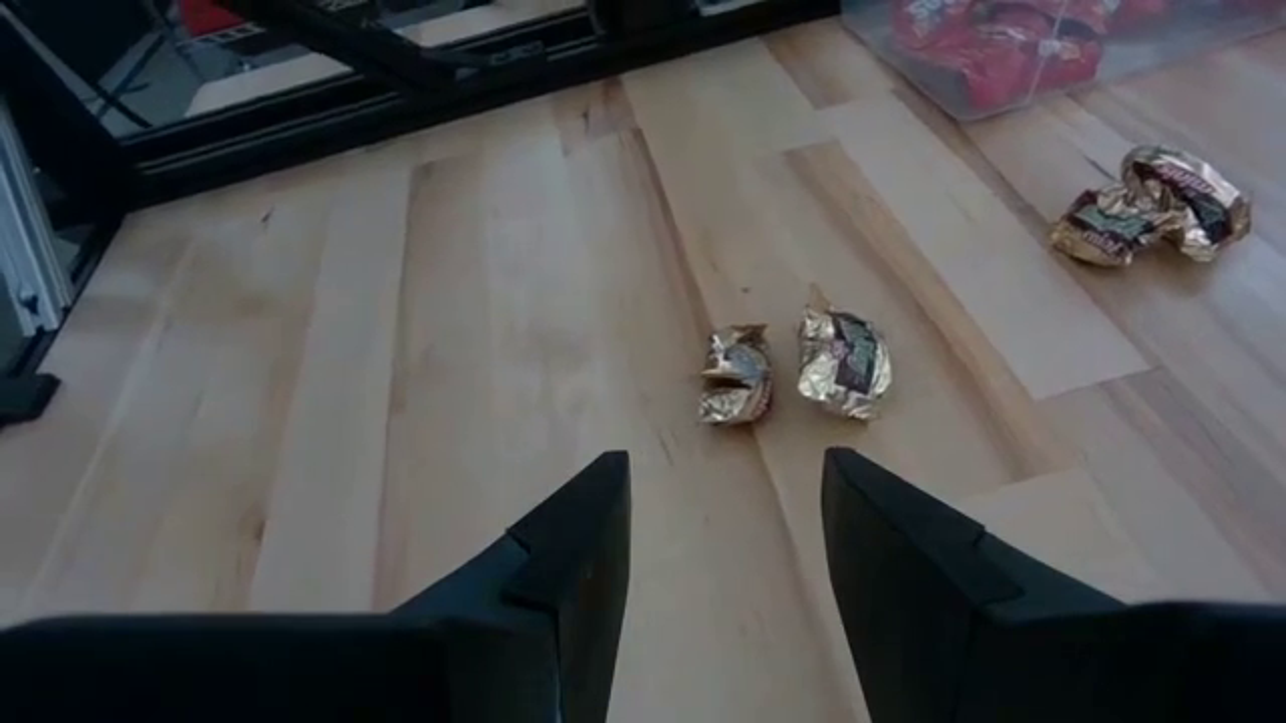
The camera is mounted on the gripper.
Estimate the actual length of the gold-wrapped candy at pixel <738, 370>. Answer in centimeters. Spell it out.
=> Three centimetres
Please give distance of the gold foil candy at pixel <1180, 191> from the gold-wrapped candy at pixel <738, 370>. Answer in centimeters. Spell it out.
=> Eighteen centimetres
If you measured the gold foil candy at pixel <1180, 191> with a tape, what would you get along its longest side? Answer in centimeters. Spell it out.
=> Five centimetres
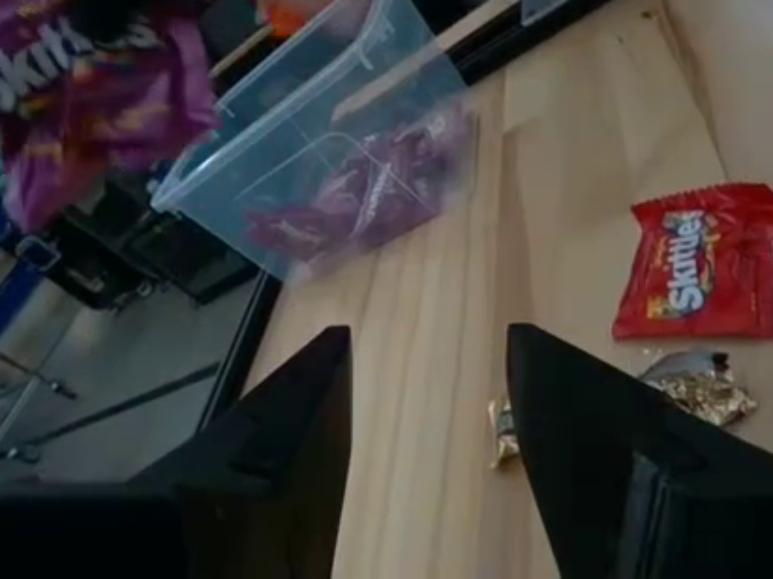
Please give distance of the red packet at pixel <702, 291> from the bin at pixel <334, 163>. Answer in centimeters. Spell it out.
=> Twenty-seven centimetres
